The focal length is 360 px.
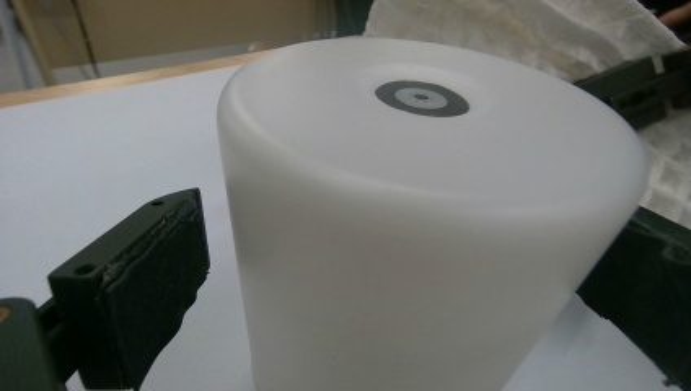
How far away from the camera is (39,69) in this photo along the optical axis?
1.275m

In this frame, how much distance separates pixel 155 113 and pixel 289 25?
4.946 ft

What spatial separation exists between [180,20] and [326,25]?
678mm

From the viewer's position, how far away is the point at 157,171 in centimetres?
24.6

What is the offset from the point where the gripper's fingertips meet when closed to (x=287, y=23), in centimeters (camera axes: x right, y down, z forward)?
(-27.8, -79.9, 151.9)

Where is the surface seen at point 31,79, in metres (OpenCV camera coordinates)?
(-1.166, -0.435, 1.305)

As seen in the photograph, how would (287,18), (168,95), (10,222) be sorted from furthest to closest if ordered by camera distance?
(287,18) > (168,95) > (10,222)

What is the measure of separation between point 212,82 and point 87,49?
4.144 feet

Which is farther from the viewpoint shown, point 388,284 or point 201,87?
point 201,87

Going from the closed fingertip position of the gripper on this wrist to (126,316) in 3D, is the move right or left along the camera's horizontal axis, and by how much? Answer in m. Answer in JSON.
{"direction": "left", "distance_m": 0.049}

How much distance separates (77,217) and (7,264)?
1.51 inches

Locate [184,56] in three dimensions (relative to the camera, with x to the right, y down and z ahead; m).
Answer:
(-0.661, -0.575, 1.448)

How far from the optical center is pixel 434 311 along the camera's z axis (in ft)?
0.156

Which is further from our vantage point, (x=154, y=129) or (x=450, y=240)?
(x=154, y=129)

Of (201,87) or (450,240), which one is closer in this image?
(450,240)

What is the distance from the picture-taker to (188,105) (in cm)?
33.0

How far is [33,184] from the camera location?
0.741ft

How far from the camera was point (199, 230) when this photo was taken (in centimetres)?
8.2

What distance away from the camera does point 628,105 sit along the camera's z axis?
0.153 meters

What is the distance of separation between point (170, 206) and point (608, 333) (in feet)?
0.661

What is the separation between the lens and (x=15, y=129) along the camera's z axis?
0.907 ft

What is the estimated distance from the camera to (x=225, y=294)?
0.174 meters

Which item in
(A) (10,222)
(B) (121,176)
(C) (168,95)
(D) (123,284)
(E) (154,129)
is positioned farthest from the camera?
(C) (168,95)

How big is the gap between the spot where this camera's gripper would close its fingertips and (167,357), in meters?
0.114

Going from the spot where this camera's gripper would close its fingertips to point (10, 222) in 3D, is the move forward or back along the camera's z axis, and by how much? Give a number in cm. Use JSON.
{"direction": "forward", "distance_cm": 8.8}

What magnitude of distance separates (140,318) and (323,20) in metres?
1.865

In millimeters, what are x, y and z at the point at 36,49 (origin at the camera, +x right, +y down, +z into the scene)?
(-1079, -511, 1227)
